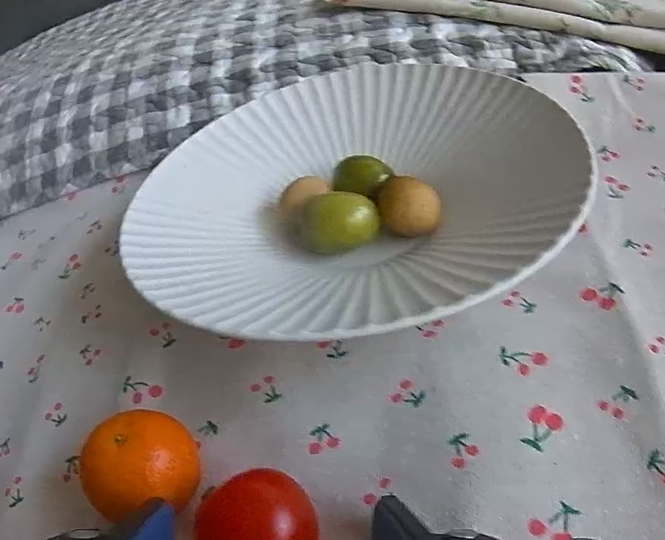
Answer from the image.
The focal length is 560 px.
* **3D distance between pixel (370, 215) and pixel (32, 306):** 0.205 m.
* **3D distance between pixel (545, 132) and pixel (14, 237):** 0.362 m.
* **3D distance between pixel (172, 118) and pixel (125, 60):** 0.094 m.
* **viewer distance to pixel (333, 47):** 0.359 m.
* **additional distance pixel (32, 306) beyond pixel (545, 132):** 0.055 m.
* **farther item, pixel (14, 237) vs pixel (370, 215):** Pixel (14, 237).
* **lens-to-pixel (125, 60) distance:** 0.406 m.
